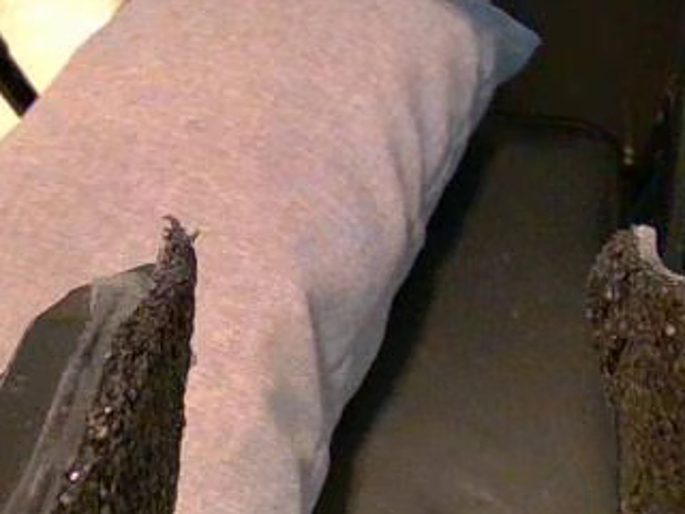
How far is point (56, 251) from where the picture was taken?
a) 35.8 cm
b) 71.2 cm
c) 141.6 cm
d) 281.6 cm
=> a) 35.8 cm
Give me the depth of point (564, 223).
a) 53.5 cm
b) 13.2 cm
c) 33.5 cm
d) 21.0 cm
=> a) 53.5 cm
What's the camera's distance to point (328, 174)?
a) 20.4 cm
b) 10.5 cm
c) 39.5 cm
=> c) 39.5 cm
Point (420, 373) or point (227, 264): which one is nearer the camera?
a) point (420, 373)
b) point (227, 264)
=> b) point (227, 264)
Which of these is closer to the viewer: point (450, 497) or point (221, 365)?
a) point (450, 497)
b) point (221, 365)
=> b) point (221, 365)
